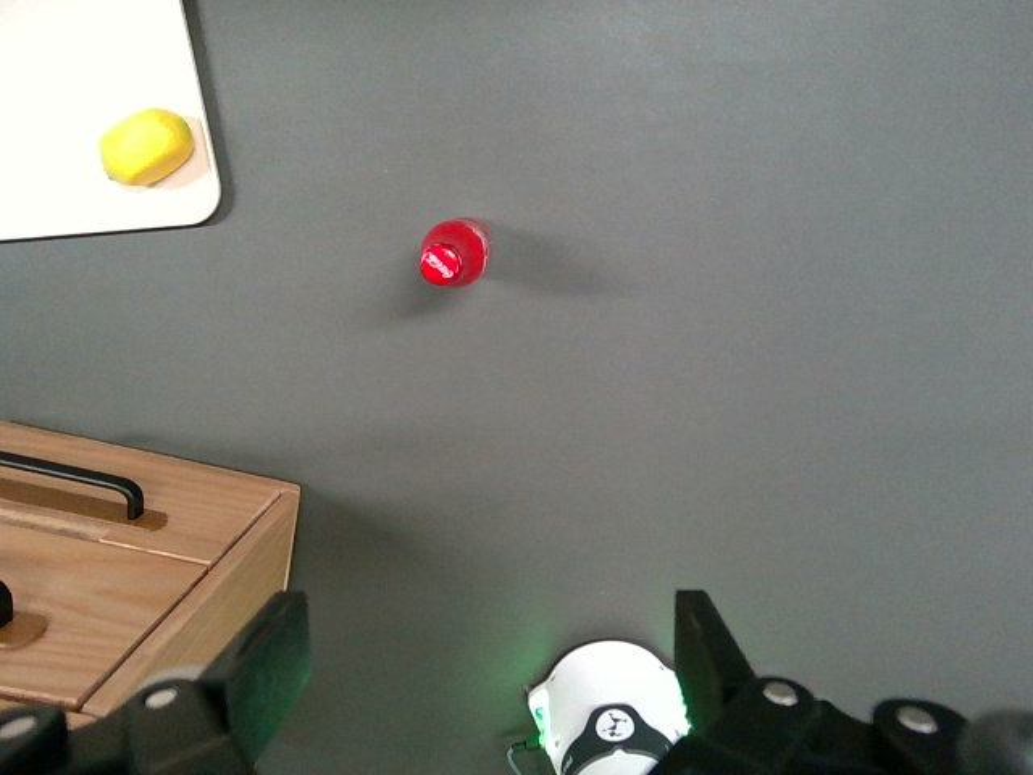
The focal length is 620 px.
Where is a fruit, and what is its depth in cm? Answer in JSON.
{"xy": [149, 144], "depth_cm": 51.3}
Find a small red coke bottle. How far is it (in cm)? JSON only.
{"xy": [457, 246], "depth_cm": 43.0}
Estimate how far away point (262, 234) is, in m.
0.577
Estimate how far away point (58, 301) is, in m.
0.592
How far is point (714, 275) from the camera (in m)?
0.592
